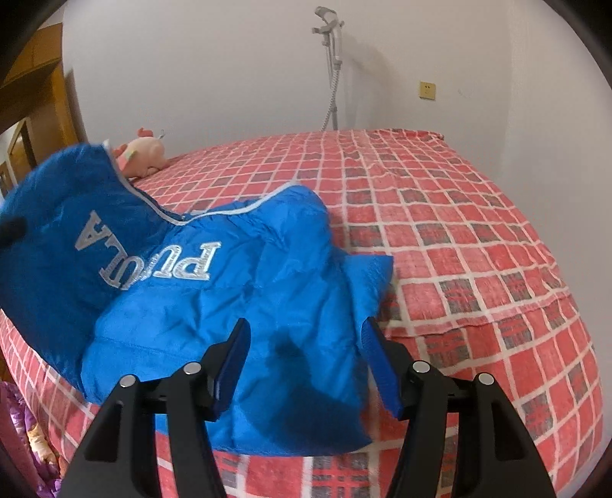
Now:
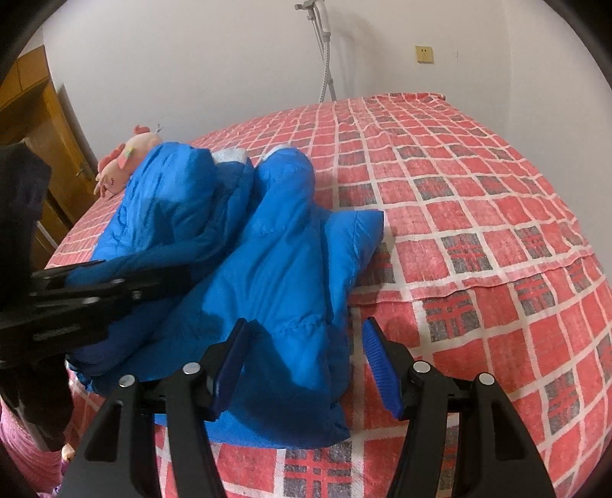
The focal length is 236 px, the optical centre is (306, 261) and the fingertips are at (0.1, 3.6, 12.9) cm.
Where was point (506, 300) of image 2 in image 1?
[491, 336]
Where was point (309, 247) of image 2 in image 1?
[338, 286]
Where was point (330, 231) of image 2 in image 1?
[350, 273]
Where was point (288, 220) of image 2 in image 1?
[317, 261]
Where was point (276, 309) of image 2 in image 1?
[316, 338]
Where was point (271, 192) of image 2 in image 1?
[298, 233]
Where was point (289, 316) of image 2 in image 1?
[327, 343]
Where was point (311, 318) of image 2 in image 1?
[344, 341]
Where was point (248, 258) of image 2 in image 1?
[287, 292]
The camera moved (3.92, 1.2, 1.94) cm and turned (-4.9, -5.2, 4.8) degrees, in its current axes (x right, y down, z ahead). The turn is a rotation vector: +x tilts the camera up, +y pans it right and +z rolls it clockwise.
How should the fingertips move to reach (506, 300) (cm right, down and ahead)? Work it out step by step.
Match in image 1: (491, 336)
Lens distortion: too large to triangulate
Depth by eye: about 13.3 cm
Right of the camera: about 15.8 cm
Down from the camera: about 3.1 cm
From the fingertips = (right, down, depth) - fingertips = (15.8, 3.1, 13.3) - (0.1, 3.6, 12.9) = (15.7, -0.5, 0.4) cm
Between the fingers? no
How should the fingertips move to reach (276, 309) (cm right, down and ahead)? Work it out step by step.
Match in image 1: (316, 338)
Lens distortion: small
Corrected for the turn = (316, 338) rotated by (4.9, 5.2, -4.8) degrees = (343, 315)
Parallax in x = 343 - 276 = 67 px
Pixels from centre = 343 - 306 = 37 px
Depth = (focal length * move right - pixels from centre * move ahead) / parallax = (236 * 3.92 - 37 * 1.94) / 67 = (925.12 - 71.78) / 67 = 853.34 / 67 = 12.7 cm
Right of the camera = (x - centre x) * depth / focal length = (276 - 306) * 12.7 / 236 = -1.6 cm
Down from the camera = (y - centre y) * depth / focal length = (309 - 261) * 12.7 / 236 = 2.6 cm
From the fingertips = (right, down, depth) - fingertips = (-1.6, 2.6, 12.7) - (0.1, 3.6, 12.9) = (-1.7, -1.0, -0.2) cm
Between the fingers? maybe
